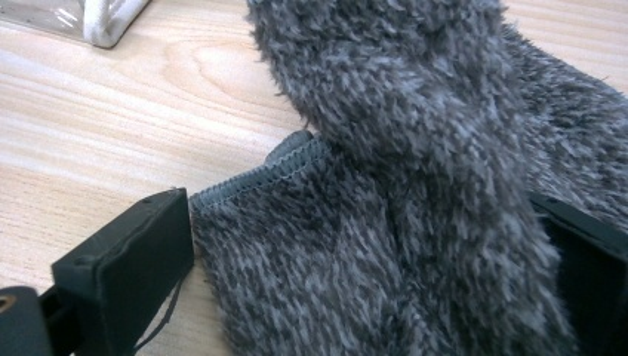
* **distance camera to the bunched grey fuzzy cloth at [415, 184] (inches):** 2.8
* **distance camera to the point at [624, 152] (inches):** 3.6
* **distance camera to the point at [416, 165] (inches):** 2.6
* **distance camera to the point at [111, 31] (inches):** 5.4
* **distance camera to the point at [134, 281] (inches):** 2.5
* **distance camera to the point at [185, 270] (inches):** 3.5
* **the point at [363, 275] depth (from camera) (inches):** 3.4
* **direct distance the point at [221, 86]–the bunched grey fuzzy cloth at [415, 184] (inches):** 3.6
